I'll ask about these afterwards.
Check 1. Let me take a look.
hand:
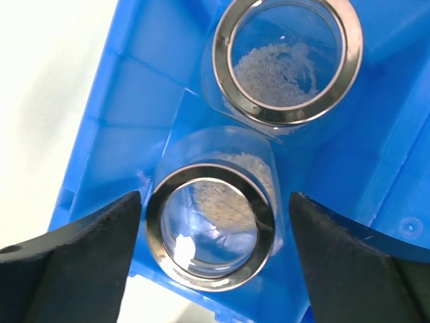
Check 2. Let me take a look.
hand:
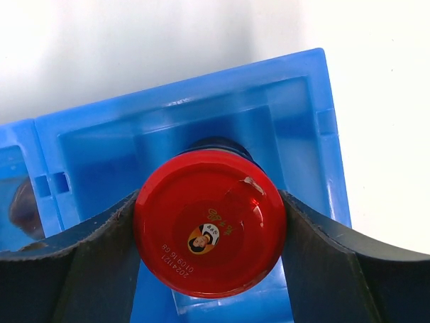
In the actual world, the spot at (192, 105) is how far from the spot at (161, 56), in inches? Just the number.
4.9
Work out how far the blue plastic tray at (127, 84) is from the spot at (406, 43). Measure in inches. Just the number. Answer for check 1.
5.7
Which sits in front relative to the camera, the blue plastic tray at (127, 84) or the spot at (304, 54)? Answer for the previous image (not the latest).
blue plastic tray at (127, 84)
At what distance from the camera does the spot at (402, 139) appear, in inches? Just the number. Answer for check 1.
4.7
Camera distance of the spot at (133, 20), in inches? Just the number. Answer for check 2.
9.6
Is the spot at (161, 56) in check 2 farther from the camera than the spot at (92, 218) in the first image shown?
yes
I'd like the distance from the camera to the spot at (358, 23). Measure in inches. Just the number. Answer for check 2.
9.3
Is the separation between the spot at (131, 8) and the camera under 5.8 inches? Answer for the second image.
no
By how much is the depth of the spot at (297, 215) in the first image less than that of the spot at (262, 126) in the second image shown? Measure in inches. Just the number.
4.4
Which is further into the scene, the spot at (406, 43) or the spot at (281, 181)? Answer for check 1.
spot at (281, 181)
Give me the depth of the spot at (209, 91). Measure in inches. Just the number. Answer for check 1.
9.2
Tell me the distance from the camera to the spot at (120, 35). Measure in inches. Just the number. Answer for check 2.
9.7
